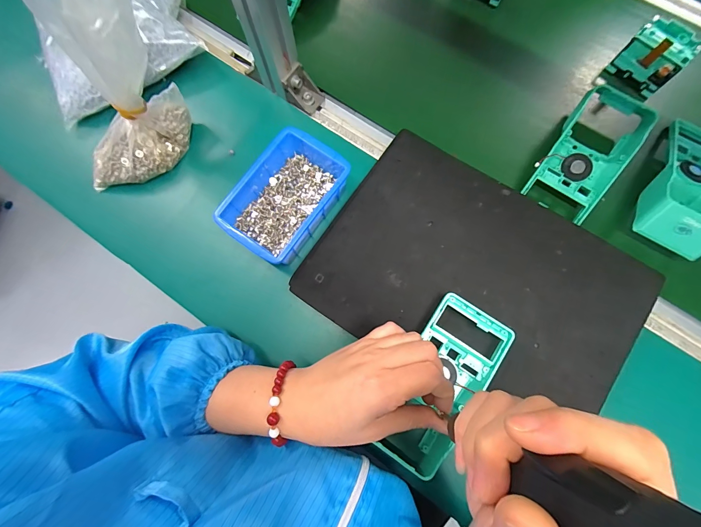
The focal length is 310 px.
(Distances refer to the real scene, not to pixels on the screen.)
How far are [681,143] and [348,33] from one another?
502mm

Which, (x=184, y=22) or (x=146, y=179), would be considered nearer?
(x=146, y=179)

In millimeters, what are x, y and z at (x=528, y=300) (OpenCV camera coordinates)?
(197, 41, 343)

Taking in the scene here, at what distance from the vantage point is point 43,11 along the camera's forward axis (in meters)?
0.253

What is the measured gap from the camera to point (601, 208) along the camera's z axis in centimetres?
39.3

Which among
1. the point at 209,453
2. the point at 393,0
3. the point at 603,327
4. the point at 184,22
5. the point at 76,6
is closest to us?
the point at 209,453

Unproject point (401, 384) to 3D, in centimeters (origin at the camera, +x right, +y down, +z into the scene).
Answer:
(3.8, 8.9, 23.0)

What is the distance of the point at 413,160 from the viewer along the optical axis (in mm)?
380

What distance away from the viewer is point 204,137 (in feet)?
1.456

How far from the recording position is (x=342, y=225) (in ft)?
1.205

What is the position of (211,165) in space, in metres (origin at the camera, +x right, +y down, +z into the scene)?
(-0.194, -0.137, 0.432)

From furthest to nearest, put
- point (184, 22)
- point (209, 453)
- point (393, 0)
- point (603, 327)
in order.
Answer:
1. point (393, 0)
2. point (184, 22)
3. point (603, 327)
4. point (209, 453)

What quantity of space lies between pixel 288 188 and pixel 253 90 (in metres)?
0.175

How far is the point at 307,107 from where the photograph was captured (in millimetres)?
430

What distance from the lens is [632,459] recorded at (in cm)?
10.9

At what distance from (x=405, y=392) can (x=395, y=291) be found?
0.455ft

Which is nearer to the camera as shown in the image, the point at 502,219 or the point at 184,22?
the point at 502,219

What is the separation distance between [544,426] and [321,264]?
0.892ft

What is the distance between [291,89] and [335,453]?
1.392 feet

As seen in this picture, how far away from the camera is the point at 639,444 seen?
0.112m

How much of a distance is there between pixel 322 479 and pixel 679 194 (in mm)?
527

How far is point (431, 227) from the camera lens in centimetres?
36.6

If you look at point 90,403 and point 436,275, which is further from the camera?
point 436,275
